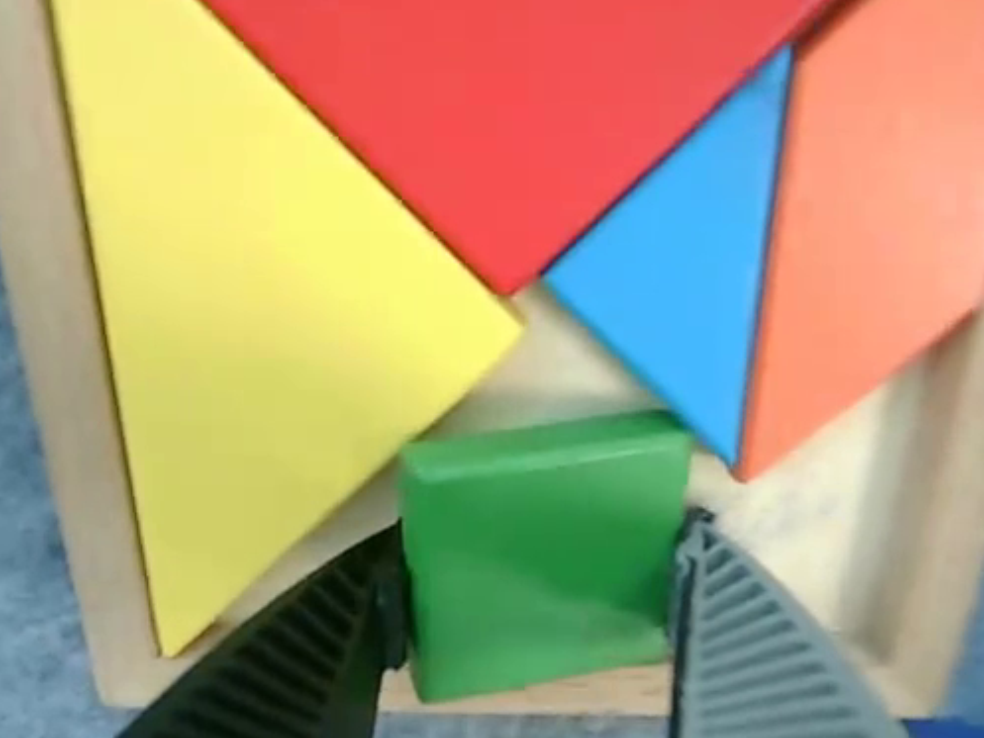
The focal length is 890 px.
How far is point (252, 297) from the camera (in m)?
0.099
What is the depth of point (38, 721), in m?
0.138
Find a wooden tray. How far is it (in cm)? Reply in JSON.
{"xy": [14, 303], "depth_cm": 10.1}
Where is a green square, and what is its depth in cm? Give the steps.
Location: (543, 509)
Opposite edges: (409, 573), (676, 538)
Span in pixels = √((676 - 409)² + (573 - 538)²) = 269 px
Physical span ≈ 3.4 cm
Depth = focal length · physical span / span in pixels = 890 · 3.4 / 269 = 11.2 cm
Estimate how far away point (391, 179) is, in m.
0.093
